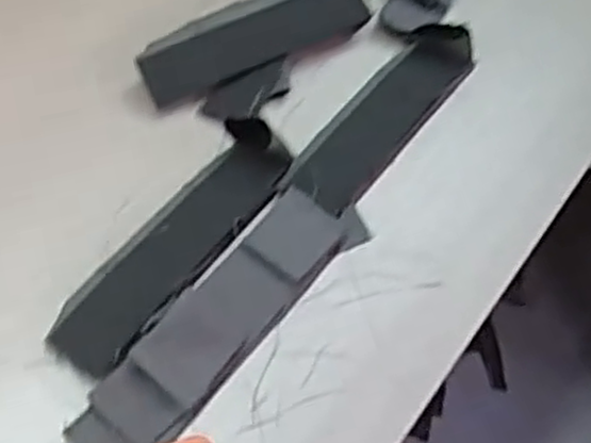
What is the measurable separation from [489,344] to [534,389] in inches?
8.20

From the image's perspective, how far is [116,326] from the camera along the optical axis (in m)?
0.46

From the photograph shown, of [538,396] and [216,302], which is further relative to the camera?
[538,396]

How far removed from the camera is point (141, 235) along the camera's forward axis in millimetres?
472

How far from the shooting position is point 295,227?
0.49 m

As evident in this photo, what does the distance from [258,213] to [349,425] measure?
138mm

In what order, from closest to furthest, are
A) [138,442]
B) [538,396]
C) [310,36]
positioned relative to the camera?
1. [138,442]
2. [310,36]
3. [538,396]

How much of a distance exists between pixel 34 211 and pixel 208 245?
11.4cm

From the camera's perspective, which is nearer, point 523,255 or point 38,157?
point 523,255

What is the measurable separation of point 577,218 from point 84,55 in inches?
36.15

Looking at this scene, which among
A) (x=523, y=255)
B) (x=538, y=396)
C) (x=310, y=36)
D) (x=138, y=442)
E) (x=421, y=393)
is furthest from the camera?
(x=538, y=396)

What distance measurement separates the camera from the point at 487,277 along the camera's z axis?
1.655ft

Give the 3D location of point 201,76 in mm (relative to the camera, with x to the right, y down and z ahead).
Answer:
(-68, -106, 555)

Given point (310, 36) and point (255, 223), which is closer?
point (255, 223)

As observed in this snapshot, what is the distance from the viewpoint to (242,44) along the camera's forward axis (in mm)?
562

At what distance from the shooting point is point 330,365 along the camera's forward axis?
1.540 feet

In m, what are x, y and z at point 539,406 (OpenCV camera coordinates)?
(0.353, 0.265, 1.209)

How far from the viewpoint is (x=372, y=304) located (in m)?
0.49

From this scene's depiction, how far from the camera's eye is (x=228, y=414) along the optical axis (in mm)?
443

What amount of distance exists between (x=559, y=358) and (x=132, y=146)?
84.3 cm

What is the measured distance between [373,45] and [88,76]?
0.770 ft

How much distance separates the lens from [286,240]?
1.603ft

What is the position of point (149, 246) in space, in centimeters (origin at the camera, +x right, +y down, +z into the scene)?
(-8.9, 1.5, 47.2)
